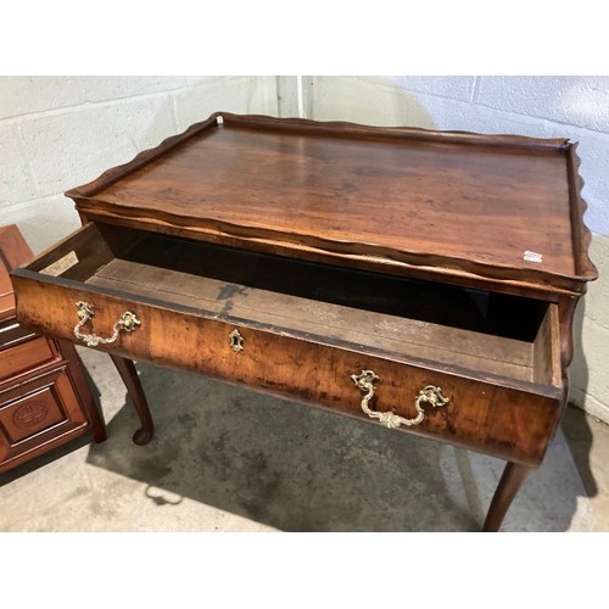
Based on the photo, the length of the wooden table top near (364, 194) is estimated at 714 millimetres.
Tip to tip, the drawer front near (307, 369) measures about 659 millimetres.
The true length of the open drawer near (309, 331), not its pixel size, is 716 millimetres.
